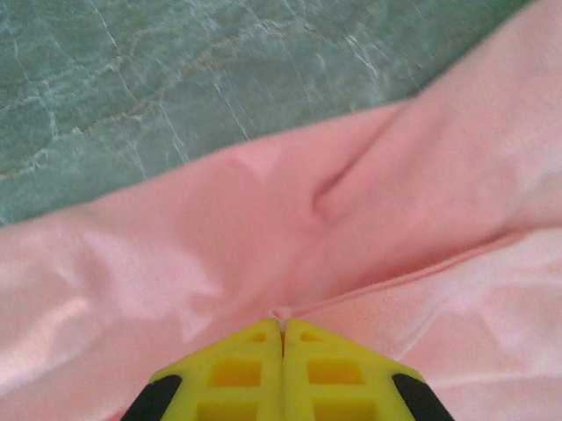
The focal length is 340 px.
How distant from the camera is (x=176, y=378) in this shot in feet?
0.205

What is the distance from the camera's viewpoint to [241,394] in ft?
0.191

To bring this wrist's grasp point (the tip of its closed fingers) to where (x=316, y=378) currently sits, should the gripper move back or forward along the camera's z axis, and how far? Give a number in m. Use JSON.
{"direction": "back", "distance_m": 0.022}

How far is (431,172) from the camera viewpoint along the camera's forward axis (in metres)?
0.114

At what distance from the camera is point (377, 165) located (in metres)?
0.121

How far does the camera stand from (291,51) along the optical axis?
12.8 cm

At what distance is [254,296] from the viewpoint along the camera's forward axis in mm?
124

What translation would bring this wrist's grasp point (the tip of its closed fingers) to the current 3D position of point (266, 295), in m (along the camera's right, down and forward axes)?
(-0.007, -0.003, 0.031)

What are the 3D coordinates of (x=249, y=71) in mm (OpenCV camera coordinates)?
(-13, -51, 127)

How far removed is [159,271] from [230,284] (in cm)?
2.5

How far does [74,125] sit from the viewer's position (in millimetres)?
123

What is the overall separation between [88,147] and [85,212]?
2.4 cm

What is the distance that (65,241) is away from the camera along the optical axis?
0.115 m

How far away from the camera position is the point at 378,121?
0.126 meters

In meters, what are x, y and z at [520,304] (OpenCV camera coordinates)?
(0.092, 0.038, 0.132)

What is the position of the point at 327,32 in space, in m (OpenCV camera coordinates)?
(0.016, -0.066, 0.128)

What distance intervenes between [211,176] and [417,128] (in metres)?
0.073

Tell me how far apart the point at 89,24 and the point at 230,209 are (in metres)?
0.083

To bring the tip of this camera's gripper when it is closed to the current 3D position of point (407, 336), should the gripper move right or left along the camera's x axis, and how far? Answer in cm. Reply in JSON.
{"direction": "right", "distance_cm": 4.3}

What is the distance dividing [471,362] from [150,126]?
0.496ft

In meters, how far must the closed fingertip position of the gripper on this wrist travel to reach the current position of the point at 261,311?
0.032

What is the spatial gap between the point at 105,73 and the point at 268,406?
0.122 m
